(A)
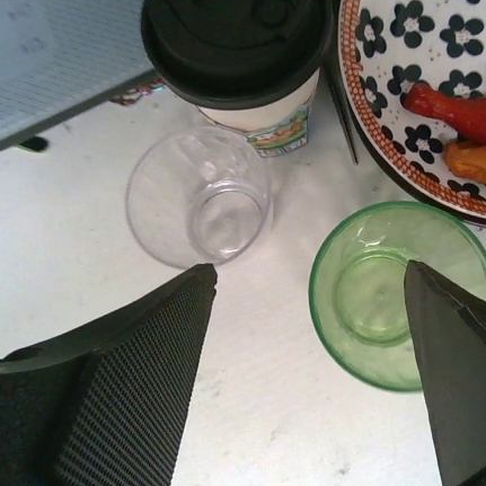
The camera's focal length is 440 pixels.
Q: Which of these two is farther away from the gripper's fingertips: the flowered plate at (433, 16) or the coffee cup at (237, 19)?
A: The flowered plate.
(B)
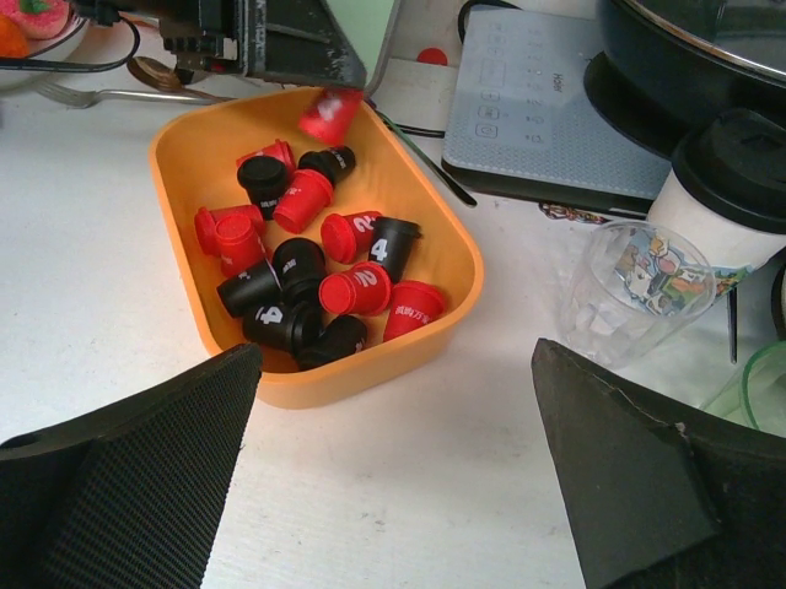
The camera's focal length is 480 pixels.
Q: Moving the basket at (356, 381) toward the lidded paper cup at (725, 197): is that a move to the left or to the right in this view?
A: Right.
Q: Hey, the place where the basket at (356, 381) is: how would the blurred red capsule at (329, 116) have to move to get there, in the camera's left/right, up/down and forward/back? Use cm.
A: Right by 2.0 centimeters, down by 15.9 centimeters, back by 3.6 centimeters.
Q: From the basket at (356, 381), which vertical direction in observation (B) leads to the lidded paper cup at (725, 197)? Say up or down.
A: Up.
